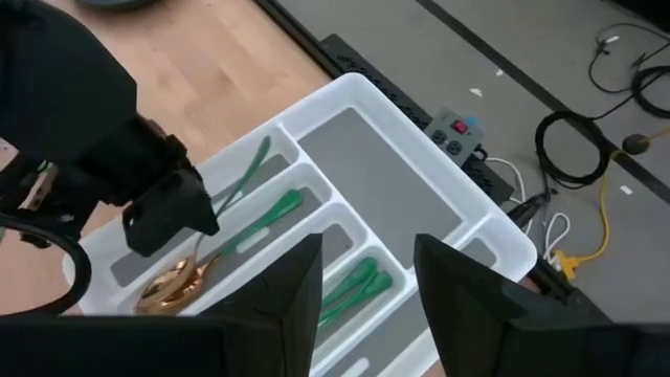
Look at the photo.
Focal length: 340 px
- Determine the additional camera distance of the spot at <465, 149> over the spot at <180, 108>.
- 0.26 m.
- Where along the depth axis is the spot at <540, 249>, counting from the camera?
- 1.26 m.
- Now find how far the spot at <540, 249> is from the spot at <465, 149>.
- 0.80 m.
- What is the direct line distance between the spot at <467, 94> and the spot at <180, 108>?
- 1.38 m.
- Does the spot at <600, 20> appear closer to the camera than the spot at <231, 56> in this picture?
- No.
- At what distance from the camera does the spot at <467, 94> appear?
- 1.53 m.
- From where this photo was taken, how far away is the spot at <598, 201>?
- 1.35 m.
